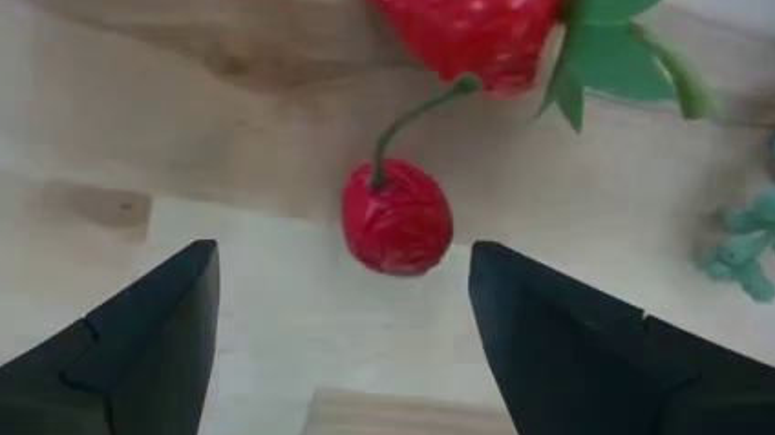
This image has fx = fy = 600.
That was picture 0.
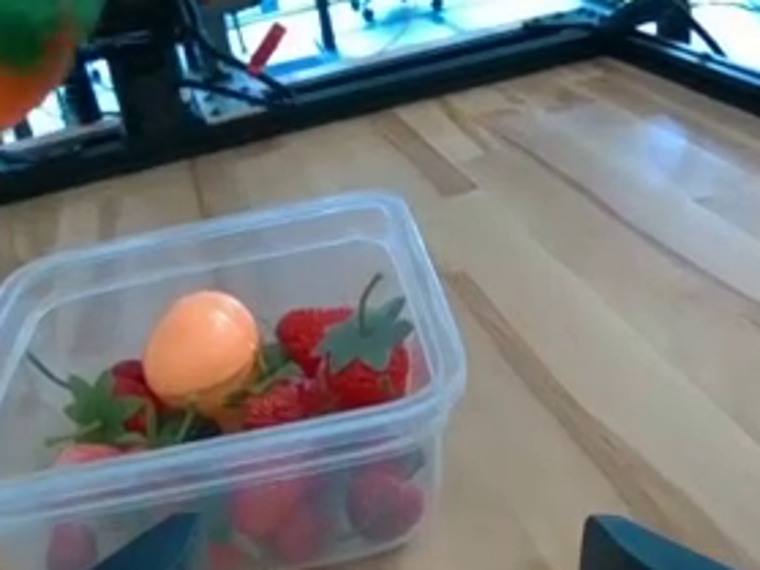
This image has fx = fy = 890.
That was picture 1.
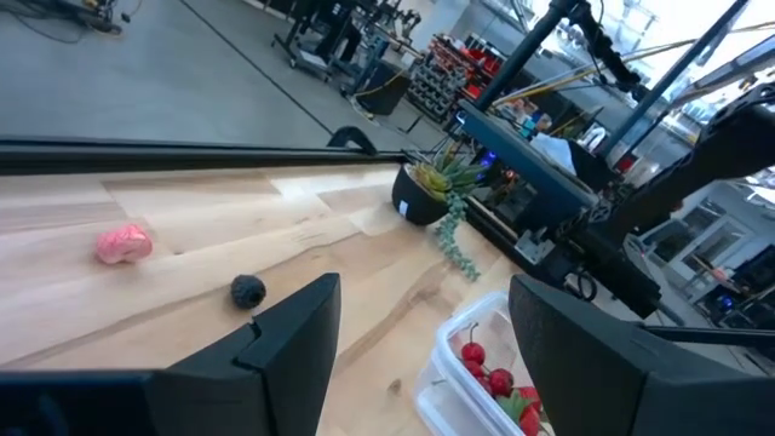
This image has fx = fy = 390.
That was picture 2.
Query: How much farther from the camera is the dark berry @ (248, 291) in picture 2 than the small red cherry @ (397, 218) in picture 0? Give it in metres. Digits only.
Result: 0.170
